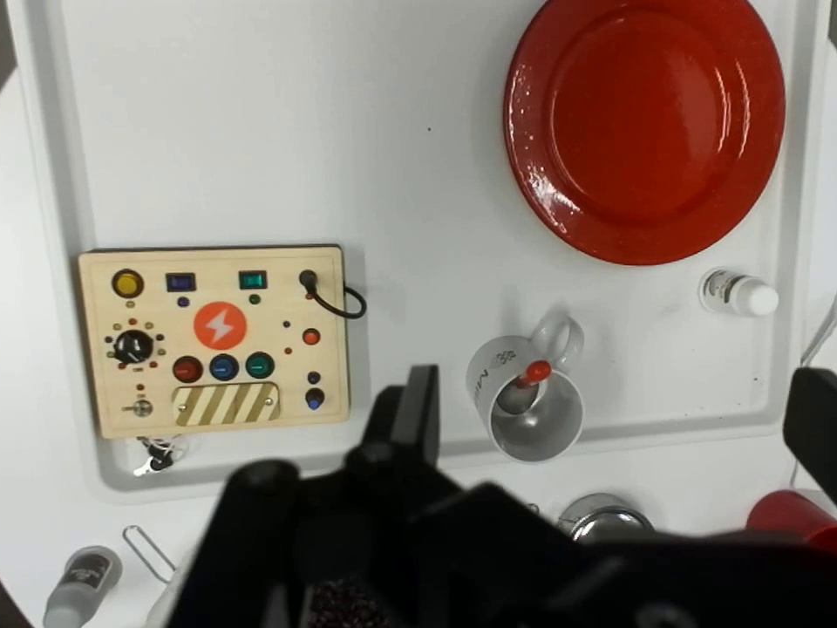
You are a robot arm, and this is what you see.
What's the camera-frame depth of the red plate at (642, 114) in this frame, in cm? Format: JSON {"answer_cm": 56.0}
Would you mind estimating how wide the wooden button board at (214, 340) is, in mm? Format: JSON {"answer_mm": 194}
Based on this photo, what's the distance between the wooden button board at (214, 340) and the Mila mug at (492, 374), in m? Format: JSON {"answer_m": 0.222}
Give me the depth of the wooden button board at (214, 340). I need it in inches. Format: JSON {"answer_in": 19.9}
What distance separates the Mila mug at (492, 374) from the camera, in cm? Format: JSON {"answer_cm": 52.2}
